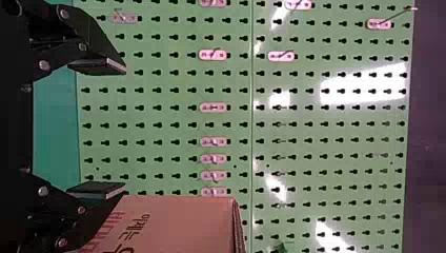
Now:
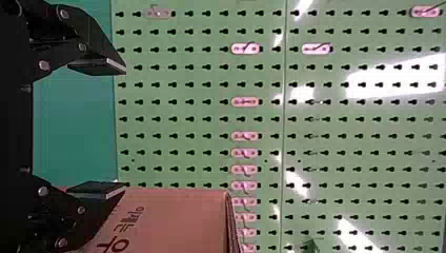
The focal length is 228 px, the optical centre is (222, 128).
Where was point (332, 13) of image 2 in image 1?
[296, 22]
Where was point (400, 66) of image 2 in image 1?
[359, 74]
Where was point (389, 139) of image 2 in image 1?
[352, 143]
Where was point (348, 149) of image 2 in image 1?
[314, 153]
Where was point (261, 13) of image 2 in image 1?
[228, 20]
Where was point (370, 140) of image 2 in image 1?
[335, 144]
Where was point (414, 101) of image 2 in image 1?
[373, 107]
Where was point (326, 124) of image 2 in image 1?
[293, 129]
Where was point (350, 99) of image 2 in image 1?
[315, 105]
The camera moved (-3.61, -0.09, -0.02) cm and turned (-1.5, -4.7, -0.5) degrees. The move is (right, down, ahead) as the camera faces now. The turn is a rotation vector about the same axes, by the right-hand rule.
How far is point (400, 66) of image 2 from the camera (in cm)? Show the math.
Match in image 1: (359, 74)
Lens distortion: small
With the camera's turn undone = (359, 74) rotated by (1.5, 4.7, 0.5) degrees = (387, 66)
Parallax in x = 387 - 400 = -13 px
Pixels from centre = 387 - 222 = 165 px
Depth = (focal length · move right - pixels from centre · move ahead) / parallax = (228 · (-3.61) - 165 · (-0.02)) / (-13) = (-823.08 - (-3.3)) / (-13) = -819.78 / (-13) = 63.1 cm
